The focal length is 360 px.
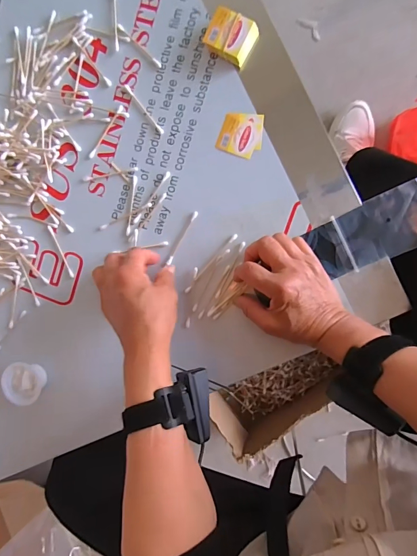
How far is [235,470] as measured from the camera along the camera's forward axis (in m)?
0.90

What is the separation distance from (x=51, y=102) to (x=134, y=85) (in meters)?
0.11

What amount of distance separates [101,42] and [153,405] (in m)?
0.42

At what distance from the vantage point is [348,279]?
40.3 centimetres

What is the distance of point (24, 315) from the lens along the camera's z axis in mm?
465

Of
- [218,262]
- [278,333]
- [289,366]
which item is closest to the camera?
[278,333]

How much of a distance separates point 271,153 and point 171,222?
140 millimetres

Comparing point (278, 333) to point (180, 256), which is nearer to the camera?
point (278, 333)

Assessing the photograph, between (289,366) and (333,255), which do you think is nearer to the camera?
(333,255)

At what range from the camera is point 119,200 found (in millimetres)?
440

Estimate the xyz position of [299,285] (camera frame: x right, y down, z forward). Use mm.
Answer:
(91, 7, 361)

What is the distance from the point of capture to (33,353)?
468mm

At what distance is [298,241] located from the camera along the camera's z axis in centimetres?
39.2

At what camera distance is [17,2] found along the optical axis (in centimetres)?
43.8

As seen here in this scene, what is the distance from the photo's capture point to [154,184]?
431mm

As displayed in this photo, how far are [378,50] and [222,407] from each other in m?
0.88

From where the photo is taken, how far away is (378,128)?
803 millimetres

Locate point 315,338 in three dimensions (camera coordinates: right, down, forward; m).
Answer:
(0.107, 0.061, 0.363)

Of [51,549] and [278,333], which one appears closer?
[278,333]

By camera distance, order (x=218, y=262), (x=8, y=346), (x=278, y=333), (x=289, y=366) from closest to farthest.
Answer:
(x=278, y=333) → (x=218, y=262) → (x=8, y=346) → (x=289, y=366)

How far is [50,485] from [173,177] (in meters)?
0.42

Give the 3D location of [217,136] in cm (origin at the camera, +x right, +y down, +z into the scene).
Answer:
(1.1, -16.4, 41.6)

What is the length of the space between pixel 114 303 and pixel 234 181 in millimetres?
194
